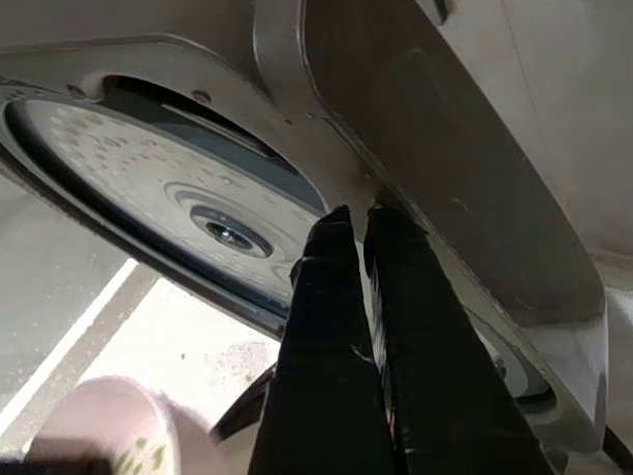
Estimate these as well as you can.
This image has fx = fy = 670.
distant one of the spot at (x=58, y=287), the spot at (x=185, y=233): spot at (x=58, y=287)
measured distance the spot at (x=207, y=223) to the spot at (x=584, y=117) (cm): 26.7
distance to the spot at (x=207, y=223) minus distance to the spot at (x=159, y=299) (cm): -53.9
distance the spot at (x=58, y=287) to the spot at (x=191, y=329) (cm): 17.0
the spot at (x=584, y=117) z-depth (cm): 41.8
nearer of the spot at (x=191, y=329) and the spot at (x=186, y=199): spot at (x=186, y=199)
